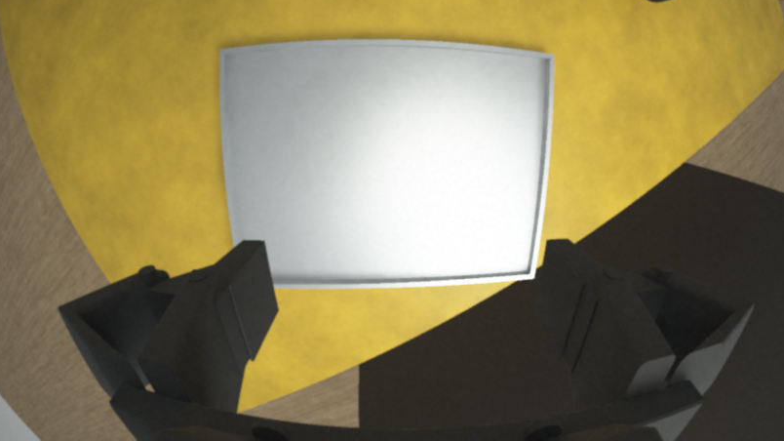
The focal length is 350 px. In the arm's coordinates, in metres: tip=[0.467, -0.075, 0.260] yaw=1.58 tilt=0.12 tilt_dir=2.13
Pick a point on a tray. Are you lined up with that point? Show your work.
Tray: pixel (387, 160)
Going straight down, the gripper lands at: (379, 157)
Gap right in the image ≈ 0.007 m
Gap up in the image ≈ -0.002 m
Image right, in the arm's axes = (cos(yaw), sin(yaw)) = (cos(1.58), sin(1.58)) = (-0.009, 1.000)
Image up, in the arm's axes = (-sin(yaw), cos(yaw)) = (-1.000, -0.009)
Move = gap right × image right + gap up × image up = 0.007 × (-0.009, 1.000) + (-0.002) × (-1.000, -0.009) = (0.002, 0.007) m
Goal = tip + move = (0.467, -0.075) + (0.002, 0.007) = (0.469, -0.068) m
Length of the move = √(0.002² + 0.007²) = 0.007 m
Lined up (within 0.02 m)? 0.007 < 0.02, so yes
